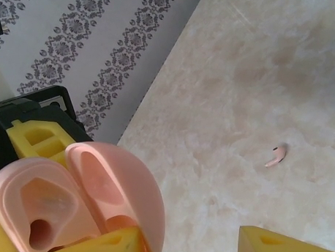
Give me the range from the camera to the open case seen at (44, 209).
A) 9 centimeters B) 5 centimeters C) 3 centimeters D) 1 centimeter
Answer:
A)
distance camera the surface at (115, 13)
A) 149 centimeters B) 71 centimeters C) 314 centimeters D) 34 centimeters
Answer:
B)
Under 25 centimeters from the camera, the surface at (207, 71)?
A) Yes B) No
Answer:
B)
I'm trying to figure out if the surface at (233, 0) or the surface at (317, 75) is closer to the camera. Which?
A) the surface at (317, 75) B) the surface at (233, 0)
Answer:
A)
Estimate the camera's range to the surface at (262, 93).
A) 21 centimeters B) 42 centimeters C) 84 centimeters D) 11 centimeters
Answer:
B)
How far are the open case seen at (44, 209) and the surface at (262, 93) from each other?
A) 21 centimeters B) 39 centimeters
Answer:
B)
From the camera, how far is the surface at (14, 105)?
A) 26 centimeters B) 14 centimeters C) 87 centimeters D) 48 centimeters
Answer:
B)
